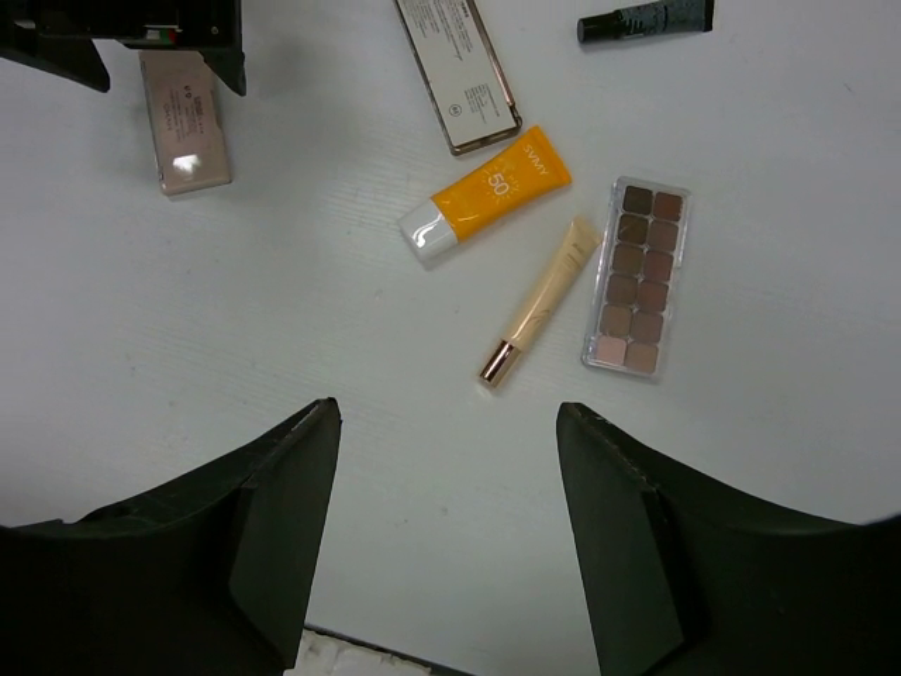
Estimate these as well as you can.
### Of the gold cap at (504, 355) or the eyeshadow palette, which one would someone be wrong to call the one on the right in this photo?
the gold cap

### Suppose the eyeshadow palette and the gold cap at (504, 355) swapped spots. In the image, which side of the eyeshadow palette would the gold cap at (504, 355) then be on: right or left?
right

### Scanning the photo from top to bottom, which of the gold cap at (504, 355) or the beige tube would you reach first?
the beige tube

